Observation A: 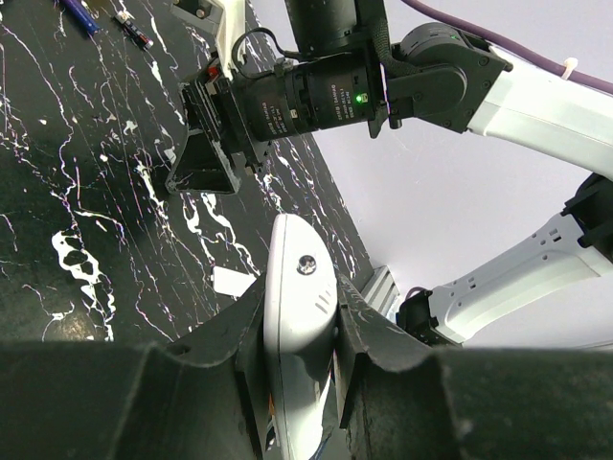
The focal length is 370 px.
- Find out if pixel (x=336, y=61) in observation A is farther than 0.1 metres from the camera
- Yes
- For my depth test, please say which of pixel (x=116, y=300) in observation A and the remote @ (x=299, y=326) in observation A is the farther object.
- Pixel (x=116, y=300) in observation A
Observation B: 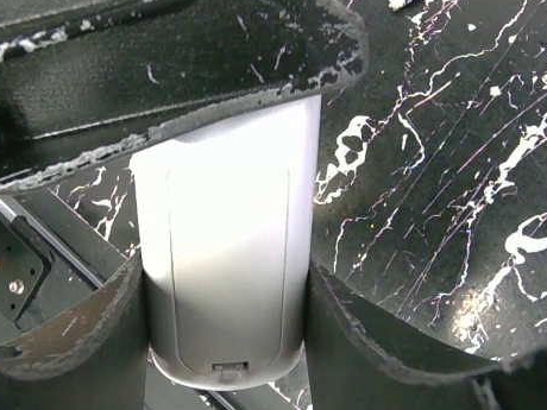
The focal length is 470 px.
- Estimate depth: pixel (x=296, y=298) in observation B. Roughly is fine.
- Roughly 0.12 metres
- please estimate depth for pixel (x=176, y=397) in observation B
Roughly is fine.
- Roughly 0.36 metres
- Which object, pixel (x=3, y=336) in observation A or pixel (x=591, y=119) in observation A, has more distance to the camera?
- Pixel (x=591, y=119) in observation A
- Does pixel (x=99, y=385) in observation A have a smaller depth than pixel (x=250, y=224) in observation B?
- Yes
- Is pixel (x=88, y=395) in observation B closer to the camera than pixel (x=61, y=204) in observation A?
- Yes
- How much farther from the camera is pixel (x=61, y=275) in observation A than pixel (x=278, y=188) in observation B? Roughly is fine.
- 0.14 metres
